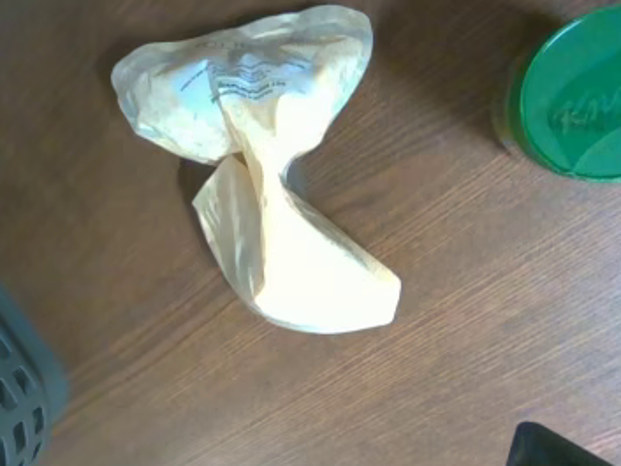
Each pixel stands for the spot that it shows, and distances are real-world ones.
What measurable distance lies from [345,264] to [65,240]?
205 millimetres

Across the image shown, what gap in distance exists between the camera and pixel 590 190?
12.76 inches

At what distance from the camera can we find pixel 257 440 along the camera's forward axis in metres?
0.384

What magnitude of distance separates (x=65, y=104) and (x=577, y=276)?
325mm

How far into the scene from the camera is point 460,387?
35.5 centimetres

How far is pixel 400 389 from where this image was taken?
36.1 centimetres

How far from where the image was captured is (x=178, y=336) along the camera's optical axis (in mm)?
380

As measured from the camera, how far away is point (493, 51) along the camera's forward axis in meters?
0.319

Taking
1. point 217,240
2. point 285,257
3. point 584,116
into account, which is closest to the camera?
point 584,116

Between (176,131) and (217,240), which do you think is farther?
(217,240)

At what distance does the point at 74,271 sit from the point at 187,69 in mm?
183

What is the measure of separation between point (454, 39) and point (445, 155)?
0.201ft

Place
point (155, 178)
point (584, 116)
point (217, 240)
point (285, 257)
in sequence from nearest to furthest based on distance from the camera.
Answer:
point (584, 116)
point (285, 257)
point (217, 240)
point (155, 178)

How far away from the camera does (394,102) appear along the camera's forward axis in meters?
0.331

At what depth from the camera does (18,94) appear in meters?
0.367

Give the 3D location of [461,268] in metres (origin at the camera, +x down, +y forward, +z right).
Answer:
(0.020, 0.342, 0.084)

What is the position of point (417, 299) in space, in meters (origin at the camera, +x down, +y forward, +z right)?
(0.039, 0.349, 0.061)

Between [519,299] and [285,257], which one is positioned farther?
[519,299]

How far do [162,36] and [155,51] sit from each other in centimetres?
4.6

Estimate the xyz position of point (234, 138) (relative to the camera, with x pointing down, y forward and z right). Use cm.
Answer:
(-4.7, 28.2, -3.8)

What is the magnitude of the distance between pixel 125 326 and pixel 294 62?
217 millimetres

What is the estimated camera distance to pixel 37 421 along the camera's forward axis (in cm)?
35.6

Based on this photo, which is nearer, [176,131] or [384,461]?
[176,131]
